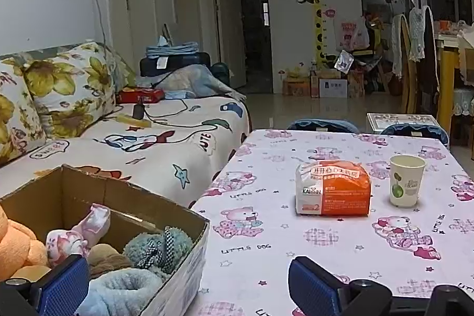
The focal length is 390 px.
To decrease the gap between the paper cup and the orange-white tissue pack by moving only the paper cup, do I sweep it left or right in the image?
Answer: Left.
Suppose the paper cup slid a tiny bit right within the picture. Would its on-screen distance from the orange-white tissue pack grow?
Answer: Yes.
